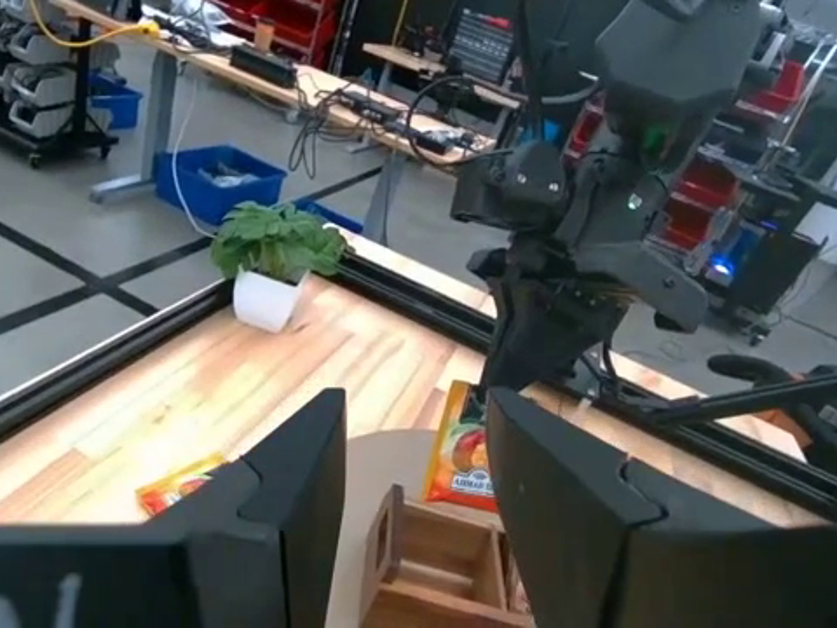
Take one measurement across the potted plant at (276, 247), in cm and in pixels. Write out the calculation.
Real size ≈ 11.3 cm
Edge pixels: (234, 293), (308, 214)
Apparent size = √((308 - 234)² + (293 - 214)²) = 108 px
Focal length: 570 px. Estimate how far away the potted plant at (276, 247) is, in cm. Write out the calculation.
Distance = focal length · real size / apparent size = 570 · 11.3 / 108 = 59.6 cm
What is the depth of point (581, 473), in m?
0.071
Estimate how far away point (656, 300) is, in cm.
25.1
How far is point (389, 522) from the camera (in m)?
0.369
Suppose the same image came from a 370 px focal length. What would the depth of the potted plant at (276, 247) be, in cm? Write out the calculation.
Distance = focal length · real size / apparent size = 370 · 11.3 / 108 = 38.7 cm
